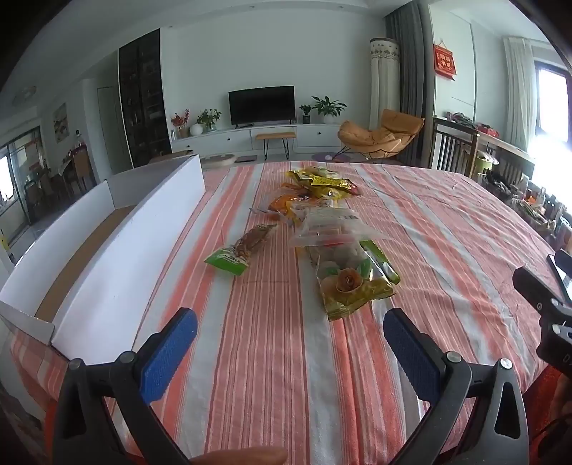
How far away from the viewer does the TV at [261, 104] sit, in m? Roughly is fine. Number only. 2.43
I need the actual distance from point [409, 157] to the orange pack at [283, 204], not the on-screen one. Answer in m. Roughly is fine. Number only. 2.53
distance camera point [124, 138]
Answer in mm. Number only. 2428
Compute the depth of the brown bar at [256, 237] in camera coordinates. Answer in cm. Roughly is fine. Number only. 33
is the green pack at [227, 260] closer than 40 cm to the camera Yes.
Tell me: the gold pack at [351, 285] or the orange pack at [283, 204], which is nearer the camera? gold pack
